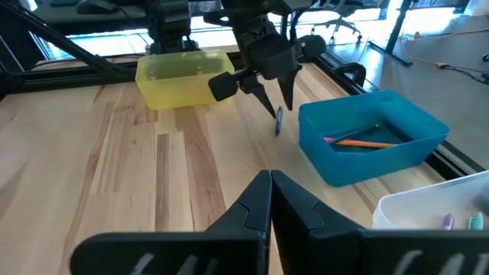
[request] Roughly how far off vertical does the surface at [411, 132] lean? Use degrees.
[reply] 4 degrees
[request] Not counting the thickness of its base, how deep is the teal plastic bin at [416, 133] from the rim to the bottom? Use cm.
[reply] 6.1 cm
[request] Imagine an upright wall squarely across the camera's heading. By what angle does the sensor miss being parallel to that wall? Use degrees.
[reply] 40 degrees
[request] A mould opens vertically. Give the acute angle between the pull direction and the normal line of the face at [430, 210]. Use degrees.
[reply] 82 degrees
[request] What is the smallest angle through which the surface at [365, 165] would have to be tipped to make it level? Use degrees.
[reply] 87 degrees
